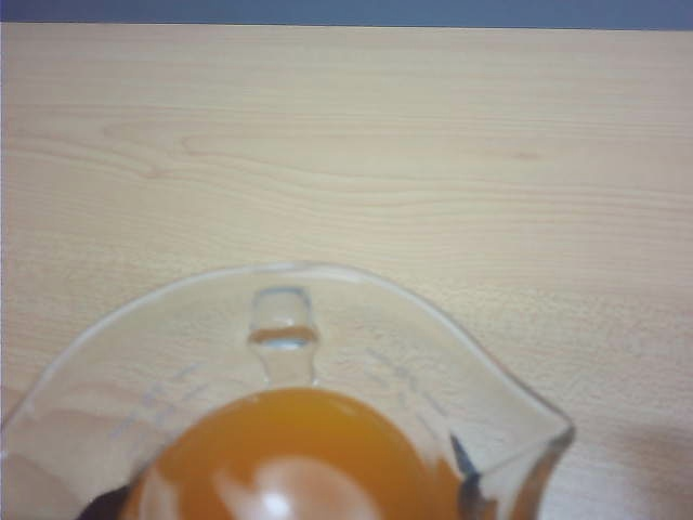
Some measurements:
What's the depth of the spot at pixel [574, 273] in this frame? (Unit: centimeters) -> The spot at pixel [574, 273] lies at roughly 16.1 cm from the camera.
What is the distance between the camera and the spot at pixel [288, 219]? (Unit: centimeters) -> The camera's distance to the spot at pixel [288, 219] comes out to 19.2 cm.
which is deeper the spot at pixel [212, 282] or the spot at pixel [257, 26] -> From the camera's viewpoint, the farther of the spot at pixel [212, 282] and the spot at pixel [257, 26] is the spot at pixel [257, 26].
